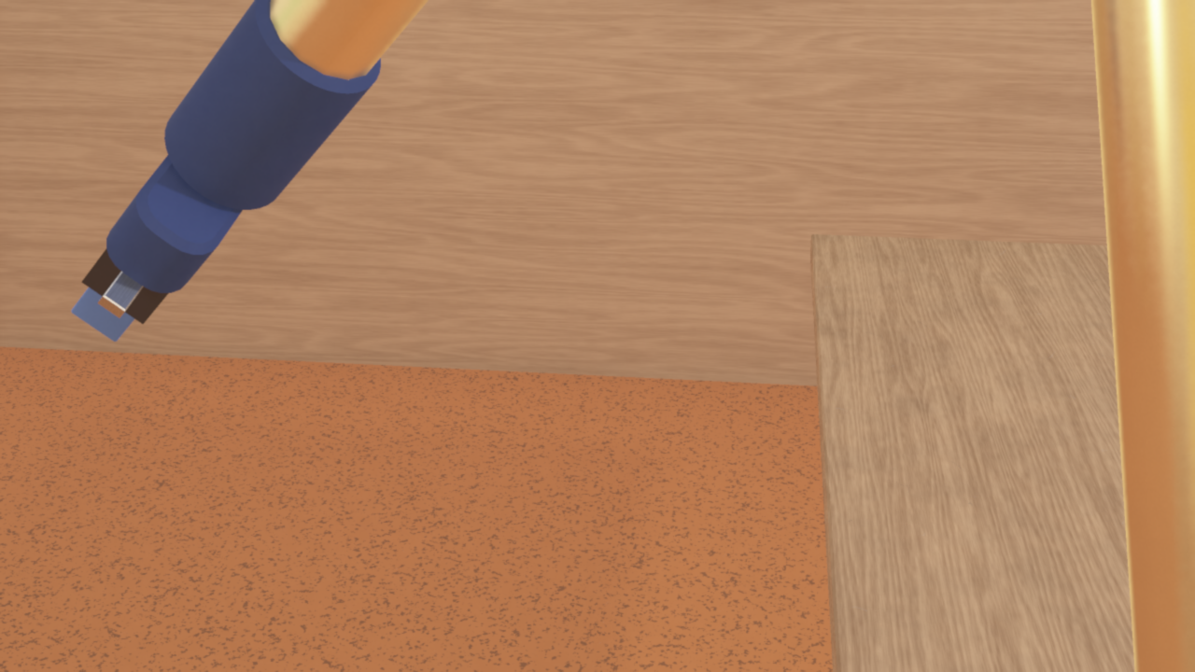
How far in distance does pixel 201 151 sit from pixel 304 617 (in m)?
2.084

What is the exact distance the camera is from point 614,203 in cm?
338.5

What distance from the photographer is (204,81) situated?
524mm

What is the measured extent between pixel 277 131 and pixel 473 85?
9.379ft

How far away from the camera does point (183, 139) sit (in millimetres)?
534

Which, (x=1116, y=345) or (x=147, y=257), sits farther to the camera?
(x=147, y=257)

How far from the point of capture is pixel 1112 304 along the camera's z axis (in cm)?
43.9

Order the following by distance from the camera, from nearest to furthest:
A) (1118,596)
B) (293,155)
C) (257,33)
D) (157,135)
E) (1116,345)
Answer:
(1116,345)
(257,33)
(293,155)
(1118,596)
(157,135)

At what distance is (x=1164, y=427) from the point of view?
428 mm

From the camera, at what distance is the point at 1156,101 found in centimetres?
40.0

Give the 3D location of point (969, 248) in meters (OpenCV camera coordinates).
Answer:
(0.410, -0.096, 1.623)

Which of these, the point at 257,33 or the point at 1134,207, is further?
the point at 257,33

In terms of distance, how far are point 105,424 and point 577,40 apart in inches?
52.92

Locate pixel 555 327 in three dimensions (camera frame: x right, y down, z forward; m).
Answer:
(-0.099, -0.021, 3.509)

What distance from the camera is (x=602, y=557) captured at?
8.888 ft

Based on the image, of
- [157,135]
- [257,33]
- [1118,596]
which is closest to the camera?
[257,33]

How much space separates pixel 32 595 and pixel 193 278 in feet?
3.808

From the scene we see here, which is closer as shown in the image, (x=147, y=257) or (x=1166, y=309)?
(x=1166, y=309)

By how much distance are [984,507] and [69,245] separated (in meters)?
2.996

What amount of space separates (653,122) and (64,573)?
61.41 inches

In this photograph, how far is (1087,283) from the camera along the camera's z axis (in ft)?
4.964

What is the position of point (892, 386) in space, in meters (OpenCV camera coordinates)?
(0.251, 0.043, 1.250)

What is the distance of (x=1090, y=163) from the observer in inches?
127.18
